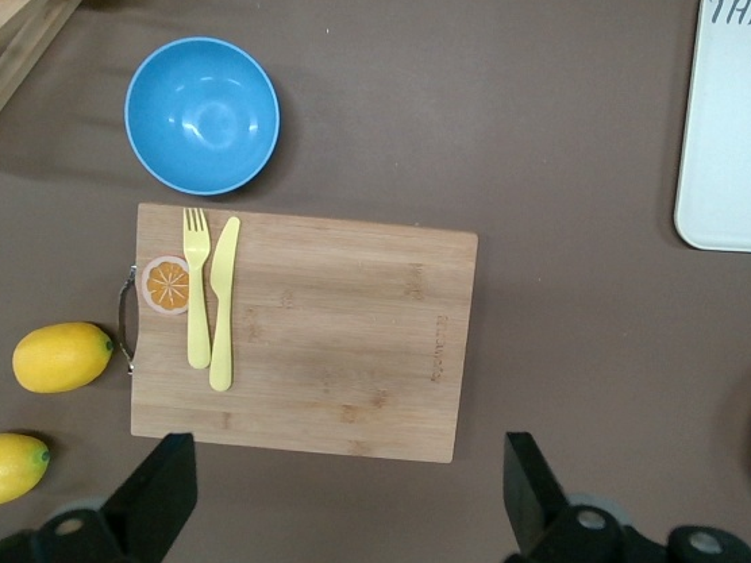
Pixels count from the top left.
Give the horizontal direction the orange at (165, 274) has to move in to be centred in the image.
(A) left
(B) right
(B) right
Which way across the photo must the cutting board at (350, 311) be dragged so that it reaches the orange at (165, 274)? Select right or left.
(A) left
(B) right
(A) left
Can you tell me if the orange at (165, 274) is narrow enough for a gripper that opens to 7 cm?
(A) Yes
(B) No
(A) Yes
